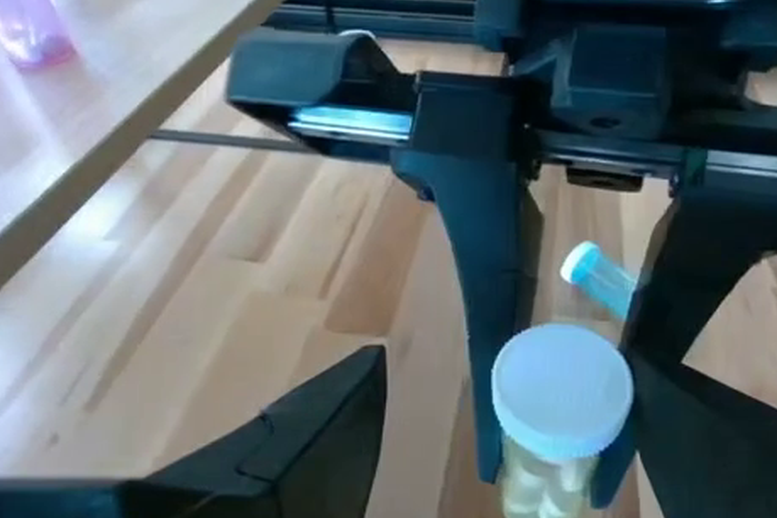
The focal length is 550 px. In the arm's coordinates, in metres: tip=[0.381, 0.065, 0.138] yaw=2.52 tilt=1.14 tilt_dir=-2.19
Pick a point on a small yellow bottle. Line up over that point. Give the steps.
Small yellow bottle: at (562, 381)
Going straight down, the gripper lands at: (518, 374)
Offset right in the image ≈ 0.008 m
Offset up in the image ≈ -0.006 m
Image right, in the arm's axes = (cos(yaw), sin(yaw)) = (cos(2.52), sin(2.52)) = (-0.813, 0.582)
Image up, in the arm's axes = (-sin(yaw), cos(yaw)) = (-0.582, -0.813)
Move = offset right × image right + offset up × image up = 0.008 × (-0.813, 0.582) + (-0.006) × (-0.582, -0.813) = (-0.003, 0.010) m
New position = tip + move = (0.381, 0.065) + (-0.003, 0.010) = (0.378, 0.075) m
Distance to move = √((-0.003)² + 0.010²) = 0.010 m
Already lined up (within 0.02 m)? 0.010 < 0.02, so yes
